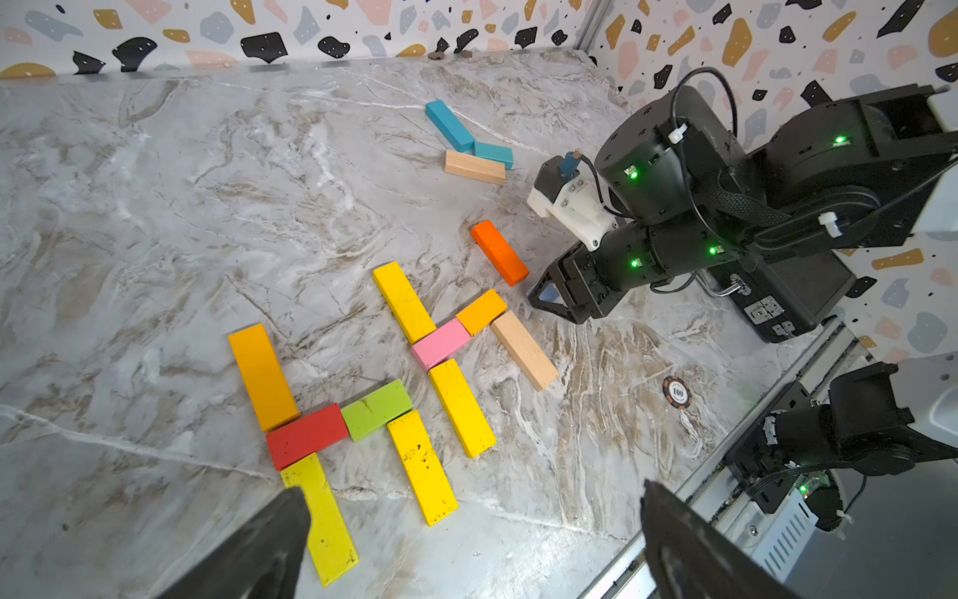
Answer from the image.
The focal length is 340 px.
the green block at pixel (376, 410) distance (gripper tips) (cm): 23.8
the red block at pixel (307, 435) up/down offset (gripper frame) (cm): down: 13.1
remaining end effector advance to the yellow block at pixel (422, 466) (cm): 14.9
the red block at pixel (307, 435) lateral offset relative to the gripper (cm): left: 14.2
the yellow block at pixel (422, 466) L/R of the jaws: left
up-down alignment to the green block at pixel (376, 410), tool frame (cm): down: 13.0
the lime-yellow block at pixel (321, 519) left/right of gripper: left
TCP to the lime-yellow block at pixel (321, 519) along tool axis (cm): 10.7
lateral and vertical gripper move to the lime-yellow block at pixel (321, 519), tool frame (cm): left: 12.2, down: 17.2
